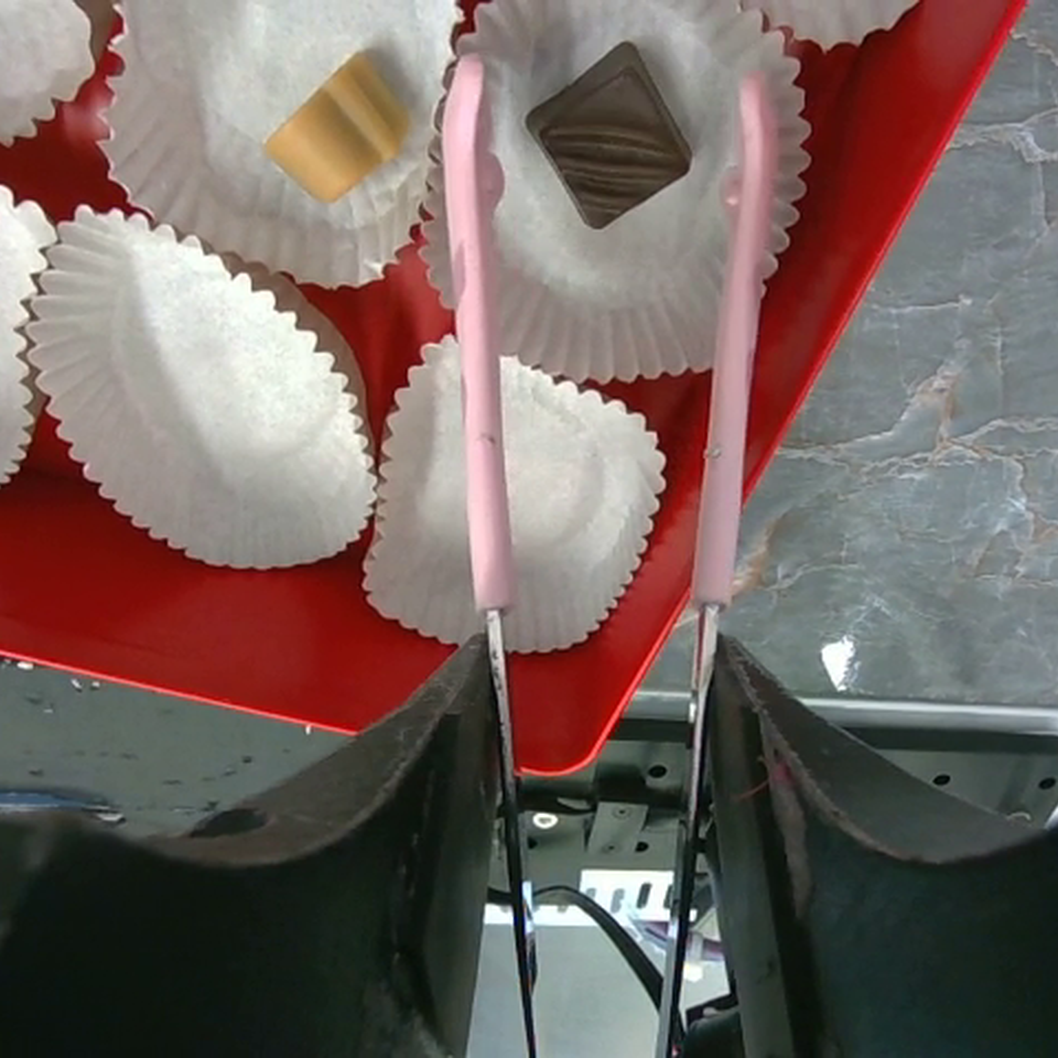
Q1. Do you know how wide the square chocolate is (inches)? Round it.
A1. The square chocolate: about 1 inch.

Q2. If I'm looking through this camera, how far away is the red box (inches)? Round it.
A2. I'd estimate 7 inches.

